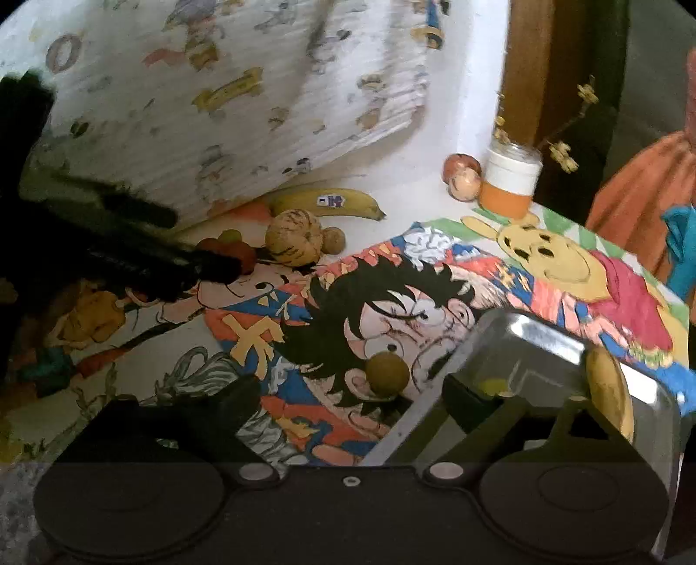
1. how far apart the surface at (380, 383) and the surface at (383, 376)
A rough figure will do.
The surface at (380, 383) and the surface at (383, 376) sit about 5 mm from each other.
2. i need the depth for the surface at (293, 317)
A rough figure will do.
The surface at (293, 317) sits 252 mm from the camera.
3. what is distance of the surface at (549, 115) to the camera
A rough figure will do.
The distance from the camera to the surface at (549, 115) comes out to 415 mm.
